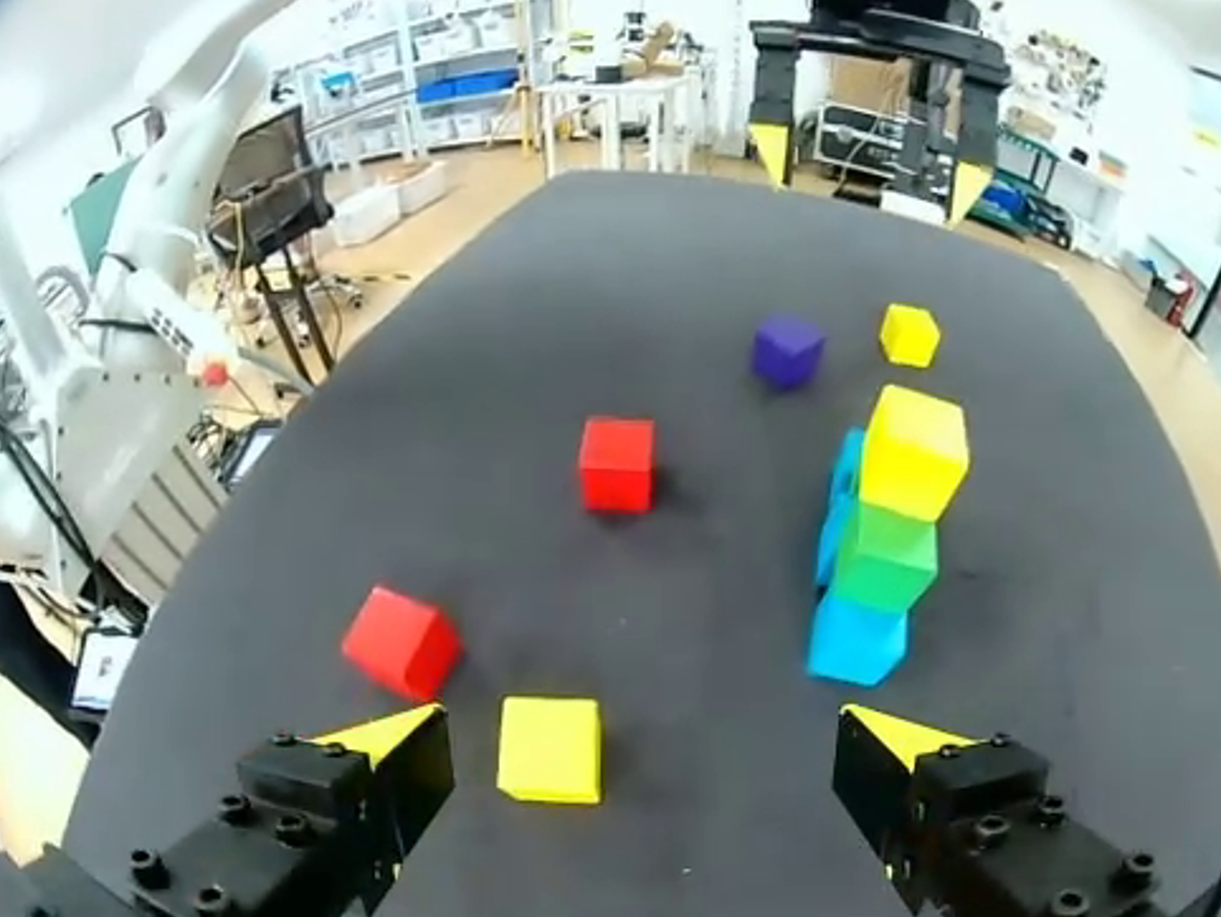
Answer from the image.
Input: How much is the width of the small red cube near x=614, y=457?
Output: 31 millimetres.
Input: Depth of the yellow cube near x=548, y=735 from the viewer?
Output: 154 millimetres.
